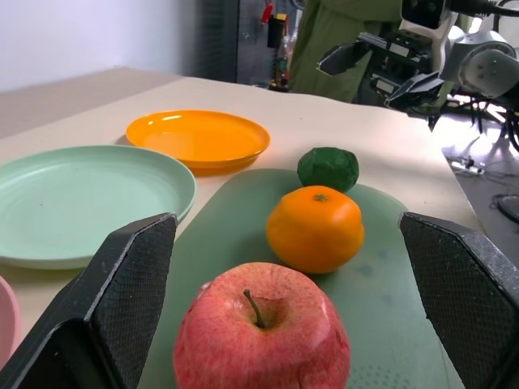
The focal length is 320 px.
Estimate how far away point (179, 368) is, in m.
0.128
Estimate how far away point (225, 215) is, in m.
0.305
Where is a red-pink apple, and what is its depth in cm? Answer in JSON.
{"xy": [224, 352], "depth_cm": 11.7}
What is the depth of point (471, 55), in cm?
34.8
